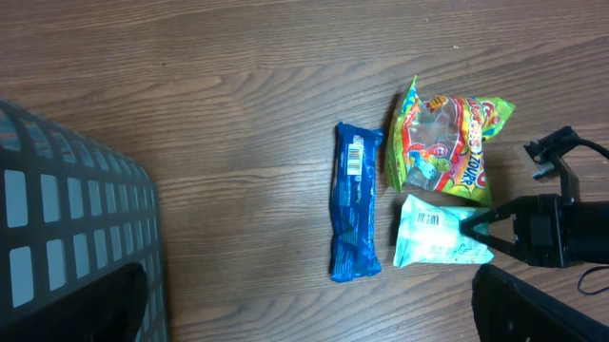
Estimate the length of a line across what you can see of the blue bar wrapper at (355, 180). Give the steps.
True span ≈ 17.6 cm
Edges: (354, 277), (357, 128)
Apparent span = sqrt((357 - 354)^2 + (277 - 128)^2) = 149 px
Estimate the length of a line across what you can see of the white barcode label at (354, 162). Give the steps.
True span ≈ 3.7 cm
Edges: (354, 175), (355, 144)
Apparent span = sqrt((355 - 354)^2 + (175 - 144)^2) = 31 px
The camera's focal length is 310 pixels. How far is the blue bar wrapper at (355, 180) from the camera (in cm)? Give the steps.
Depth = focal length * true span / apparent span = 310 * 17.6 / 149 = 36.6 cm
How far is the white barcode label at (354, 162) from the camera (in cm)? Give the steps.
Depth = focal length * true span / apparent span = 310 * 3.7 / 31 = 37.0 cm
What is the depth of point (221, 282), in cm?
37.4
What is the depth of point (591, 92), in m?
0.416
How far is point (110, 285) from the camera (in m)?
0.074
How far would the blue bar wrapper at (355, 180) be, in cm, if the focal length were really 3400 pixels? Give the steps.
Depth = focal length * true span / apparent span = 3400 * 17.6 / 149 = 401.6 cm
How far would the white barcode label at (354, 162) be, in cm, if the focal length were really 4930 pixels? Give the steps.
Depth = focal length * true span / apparent span = 4930 * 3.7 / 31 = 588.4 cm
